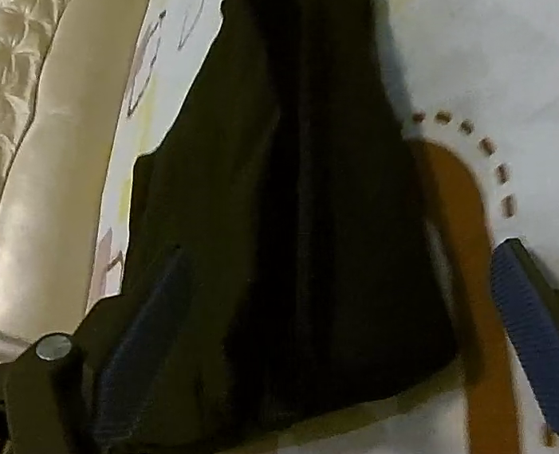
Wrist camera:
> How far does the camera sit from the padded cream headboard seen at (7,116) in inches?
About 47.5 inches.
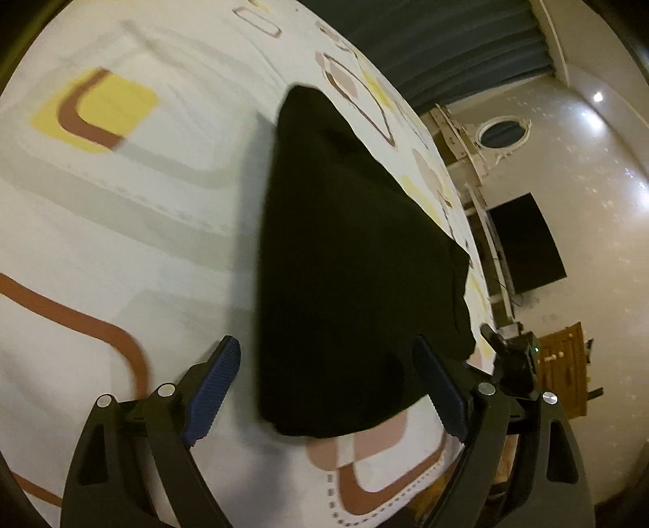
> How far does the camera sit from the patterned bedsheet seen at (121,211) in inches?
About 3.4 inches.
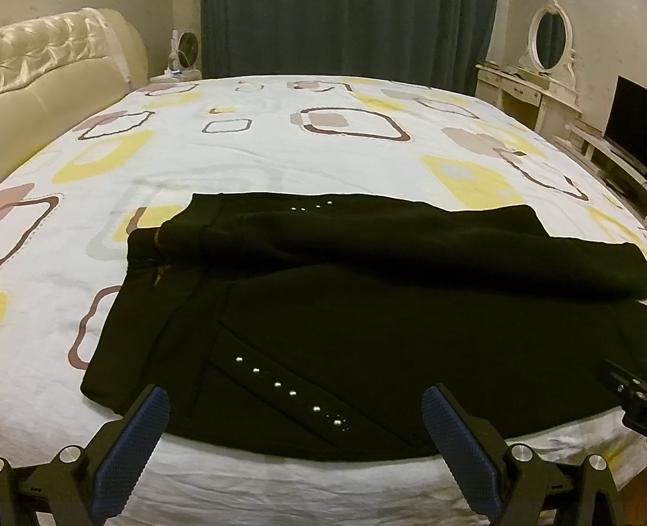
> How far does the camera sit from the bed seen at (242,162) in inches?
About 18.9 inches.
